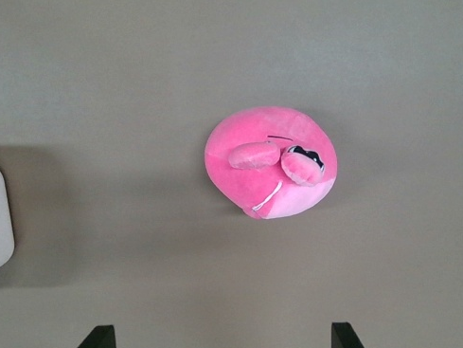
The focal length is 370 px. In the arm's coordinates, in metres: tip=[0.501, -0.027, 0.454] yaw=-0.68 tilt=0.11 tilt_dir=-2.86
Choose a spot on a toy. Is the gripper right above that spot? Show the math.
Toy: pixel (270, 162)
Spot straight below the gripper: (253, 191)
Error right in the picture ≈ 0.021 m
Error up in the picture ≈ 0.043 m
Picture right, in the arm's axes = (cos(yaw), sin(yaw)) = (cos(-0.68), sin(-0.68)) = (0.778, -0.629)
Picture up, in the arm's axes = (-sin(yaw), cos(yaw)) = (0.629, 0.778)
Move = error right × picture right + error up × picture up = 0.021 × (0.778, -0.629) + 0.043 × (0.629, 0.778) = (0.043, 0.020) m
New position = tip + move = (0.501, -0.027) + (0.043, 0.020) = (0.544, -0.007) m
Length of the move = √(0.043² + 0.020²) = 0.047 m
Lined up (within 0.02 m)? 0.047 ≥ 0.02, so no
